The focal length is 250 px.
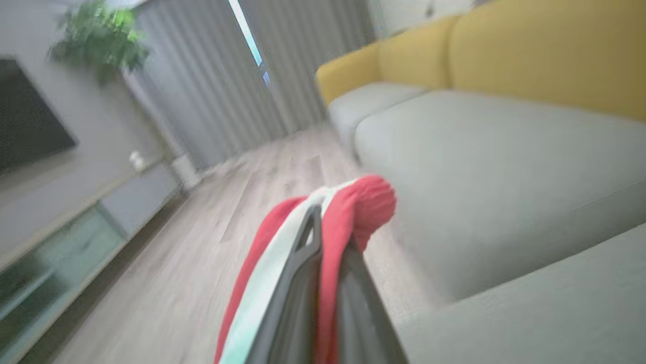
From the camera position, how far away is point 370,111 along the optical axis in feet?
4.653

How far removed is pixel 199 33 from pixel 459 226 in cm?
348.6

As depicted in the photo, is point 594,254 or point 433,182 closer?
point 594,254

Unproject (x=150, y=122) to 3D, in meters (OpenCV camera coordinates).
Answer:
(-1.838, -0.756, 2.572)

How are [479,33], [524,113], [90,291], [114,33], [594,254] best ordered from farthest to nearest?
[114,33]
[90,291]
[479,33]
[524,113]
[594,254]

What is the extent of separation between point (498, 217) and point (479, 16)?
1043 mm

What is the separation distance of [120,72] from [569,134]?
3314 mm

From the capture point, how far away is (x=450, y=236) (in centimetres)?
51.6

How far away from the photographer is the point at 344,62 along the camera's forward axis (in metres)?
2.350

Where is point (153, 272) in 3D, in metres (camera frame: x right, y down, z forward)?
(-1.055, 0.490, 1.503)

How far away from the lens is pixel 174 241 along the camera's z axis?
177.5 cm

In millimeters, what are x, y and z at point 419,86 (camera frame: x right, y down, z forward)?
(647, -719, 1644)

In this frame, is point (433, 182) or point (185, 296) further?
point (185, 296)

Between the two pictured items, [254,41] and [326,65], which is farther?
[254,41]

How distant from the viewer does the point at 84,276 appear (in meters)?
1.368

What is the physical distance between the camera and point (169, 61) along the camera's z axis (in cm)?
290.6

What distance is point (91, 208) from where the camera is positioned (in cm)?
153.4

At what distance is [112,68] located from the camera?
228.2 centimetres

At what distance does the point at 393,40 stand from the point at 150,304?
2376 mm

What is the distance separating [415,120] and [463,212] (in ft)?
1.950

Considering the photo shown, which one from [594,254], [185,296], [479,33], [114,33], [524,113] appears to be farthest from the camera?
[114,33]

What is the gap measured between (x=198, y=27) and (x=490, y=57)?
10.220 ft

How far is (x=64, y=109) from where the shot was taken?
1.902 metres
